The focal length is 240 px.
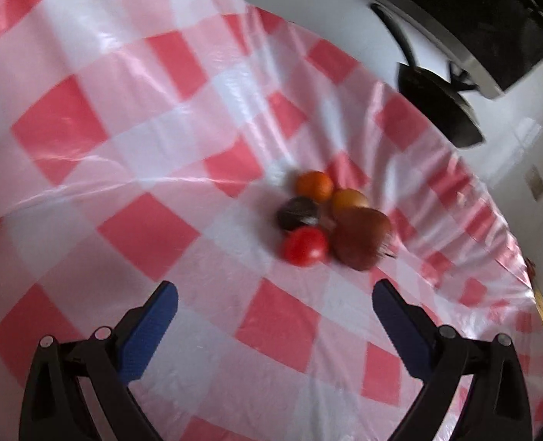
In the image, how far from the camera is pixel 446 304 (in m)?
0.31

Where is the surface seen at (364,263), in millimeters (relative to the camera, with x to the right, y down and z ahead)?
(89, 42, 214)

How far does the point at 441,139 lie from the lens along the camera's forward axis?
22.4 centimetres

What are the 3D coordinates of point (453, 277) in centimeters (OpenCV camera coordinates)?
(31.5, 10.1, 31.1)

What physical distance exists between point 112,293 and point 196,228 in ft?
0.27

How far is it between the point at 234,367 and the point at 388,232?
0.18 meters

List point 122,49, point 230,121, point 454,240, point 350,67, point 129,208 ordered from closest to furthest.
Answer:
point 122,49, point 129,208, point 230,121, point 350,67, point 454,240

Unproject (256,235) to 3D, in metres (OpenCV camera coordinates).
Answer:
(-0.013, 0.013, 0.200)

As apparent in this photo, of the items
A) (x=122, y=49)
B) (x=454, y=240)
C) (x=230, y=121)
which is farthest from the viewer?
(x=454, y=240)

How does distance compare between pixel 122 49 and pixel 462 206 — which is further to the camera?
pixel 462 206

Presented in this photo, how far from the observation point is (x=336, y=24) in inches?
23.78

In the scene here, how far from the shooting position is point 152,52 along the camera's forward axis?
0.362ft

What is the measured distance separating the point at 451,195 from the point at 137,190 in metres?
0.36

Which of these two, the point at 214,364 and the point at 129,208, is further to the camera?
the point at 129,208

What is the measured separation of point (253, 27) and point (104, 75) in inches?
8.44

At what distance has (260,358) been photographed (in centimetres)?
13.0

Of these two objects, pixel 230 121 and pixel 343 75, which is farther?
pixel 343 75

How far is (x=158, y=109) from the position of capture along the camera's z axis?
0.13m

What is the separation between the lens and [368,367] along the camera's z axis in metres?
0.16

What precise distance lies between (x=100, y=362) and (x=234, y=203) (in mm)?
177

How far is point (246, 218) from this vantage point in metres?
0.21

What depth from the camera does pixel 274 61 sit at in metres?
0.24

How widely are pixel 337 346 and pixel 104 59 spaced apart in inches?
10.04
